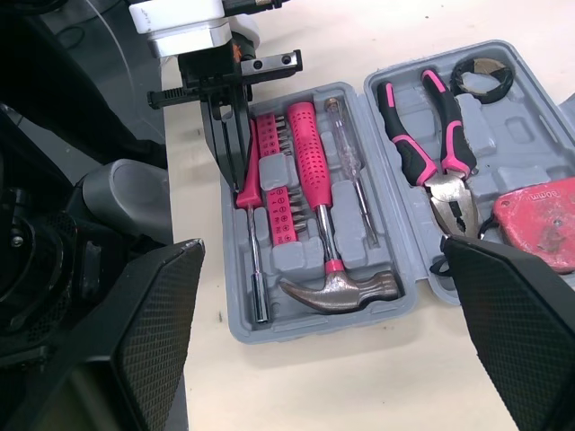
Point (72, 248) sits 30 cm from the camera.
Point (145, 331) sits 6 cm from the camera.
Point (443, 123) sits 26 cm from the camera.
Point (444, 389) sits 20 cm from the camera.
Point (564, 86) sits 29 cm from the camera.
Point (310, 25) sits 38 cm from the camera.
